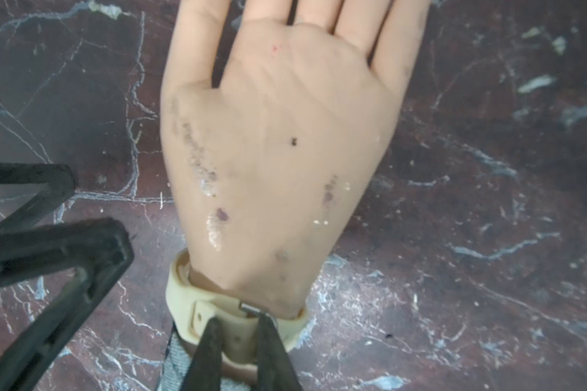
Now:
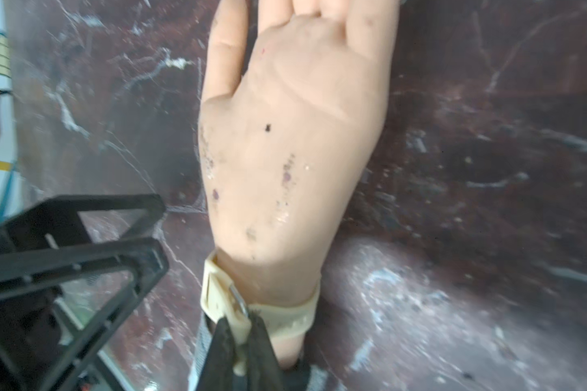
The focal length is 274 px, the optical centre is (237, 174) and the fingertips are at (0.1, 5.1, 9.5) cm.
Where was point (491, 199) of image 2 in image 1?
[424, 195]
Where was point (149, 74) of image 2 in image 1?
[59, 15]
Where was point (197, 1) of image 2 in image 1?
out of view
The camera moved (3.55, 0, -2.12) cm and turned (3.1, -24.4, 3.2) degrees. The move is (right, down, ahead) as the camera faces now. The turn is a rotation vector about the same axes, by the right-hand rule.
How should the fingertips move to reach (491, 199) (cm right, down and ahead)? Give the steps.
Match in image 1: (424, 195)
Lens distortion: small
With the camera's turn undone = (424, 195) rotated by (-3.1, 24.4, -3.2) degrees = (693, 206)
Disparity in x = 693 − 491 = 202 px
Pixels from centre = 693 − 237 = 456 px
Depth = (focal length × move right − pixels from centre × move ahead) / disparity = (274 × 3.55 − 456 × (-2.12)) / 202 = (972.7 − (-966.72)) / 202 = 1939.42 / 202 = 9.6 cm
Right of the camera = (x − centre x) × depth / focal length = (491 − 237) × 9.6 / 274 = 8.9 cm
Down from the camera = (y − centre y) × depth / focal length = (199 − 174) × 9.6 / 274 = 0.9 cm
From the fingertips = (right, down, depth) − fingertips = (8.9, 0.9, 9.6) − (0.1, 5.1, 9.5) = (8.8, -4.2, 0.1) cm
If I closed now, would that point be between the fingertips? no
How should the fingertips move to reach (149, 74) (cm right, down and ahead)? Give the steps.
Match in image 1: (59, 15)
Lens distortion: small
With the camera's turn undone = (59, 15) rotated by (-3.1, 24.4, -3.2) degrees = (192, 62)
Disparity in x = 192 − 149 = 43 px
Pixels from centre = 192 − 237 = -45 px
Depth = (focal length × move right − pixels from centre × move ahead) / disparity = (274 × 3.55 − (-45) × (-2.12)) / 43 = (972.7 − 95.4) / 43 = 877.3 / 43 = 20.4 cm
Right of the camera ≈ -6.5 cm
Down from the camera ≈ -6.9 cm
From the fingertips = (right, down, depth) − fingertips = (-6.5, -6.9, 20.4) − (0.1, 5.1, 9.5) = (-6.6, -12.0, 10.9) cm
If I closed now, would that point be between the fingertips? no
